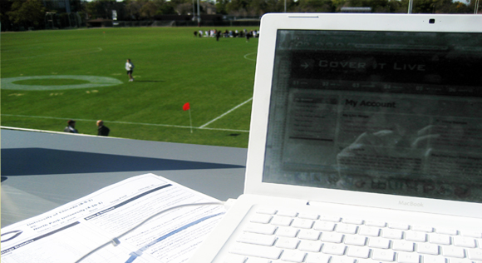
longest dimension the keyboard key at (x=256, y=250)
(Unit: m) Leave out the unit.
0.037
